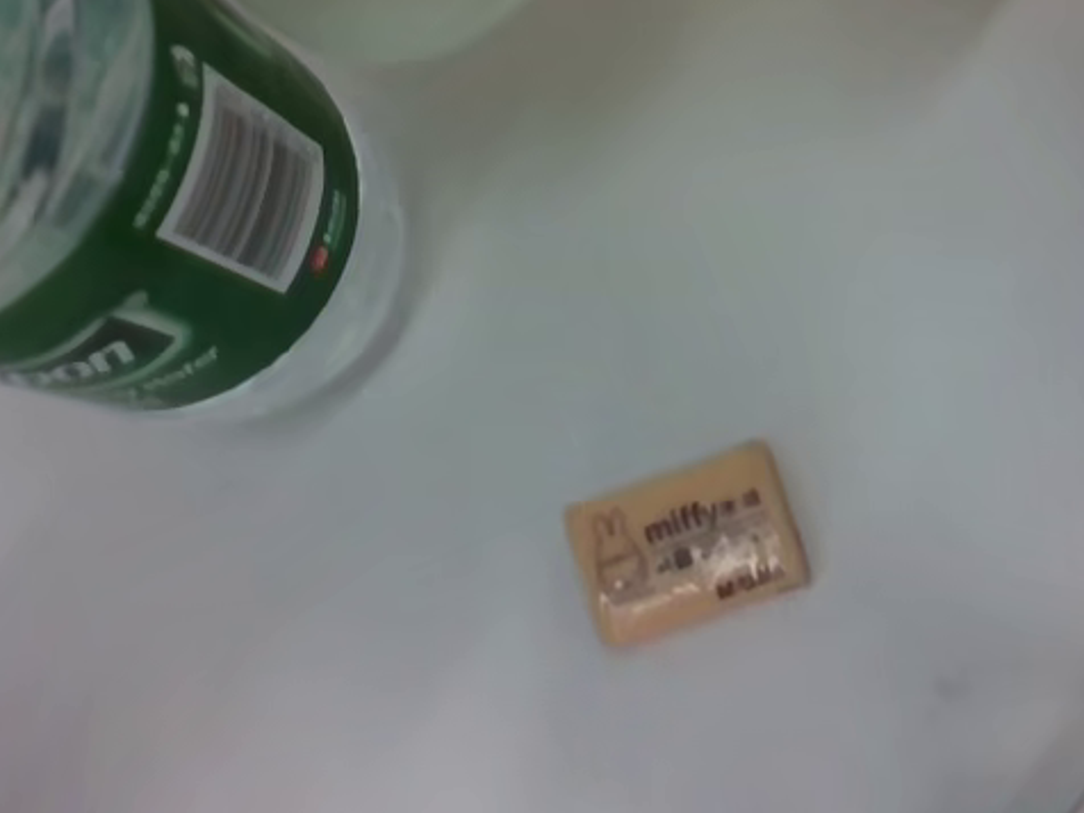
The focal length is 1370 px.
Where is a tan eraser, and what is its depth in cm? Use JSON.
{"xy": [686, 543], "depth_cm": 19.9}
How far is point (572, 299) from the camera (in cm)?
21.9
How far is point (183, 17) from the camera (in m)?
0.155
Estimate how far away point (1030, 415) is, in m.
0.205
